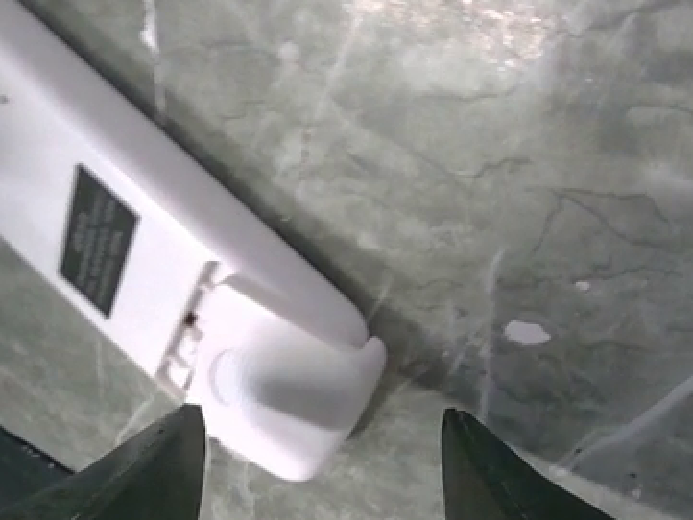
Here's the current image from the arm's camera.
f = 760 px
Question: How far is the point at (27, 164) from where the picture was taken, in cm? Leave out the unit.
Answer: 16.3

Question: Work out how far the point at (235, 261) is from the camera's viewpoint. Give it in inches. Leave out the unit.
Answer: 5.7

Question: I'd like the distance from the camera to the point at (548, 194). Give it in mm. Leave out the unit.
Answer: 122

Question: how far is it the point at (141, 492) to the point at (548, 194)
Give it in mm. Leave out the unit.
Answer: 76

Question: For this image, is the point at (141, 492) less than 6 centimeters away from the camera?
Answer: No.

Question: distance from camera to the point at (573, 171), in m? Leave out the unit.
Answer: 0.118

